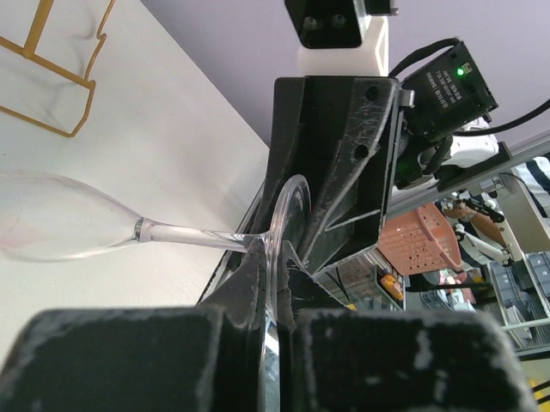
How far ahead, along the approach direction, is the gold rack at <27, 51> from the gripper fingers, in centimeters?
About 30.7 centimeters
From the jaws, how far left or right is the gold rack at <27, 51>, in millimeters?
Left by 288 millimeters
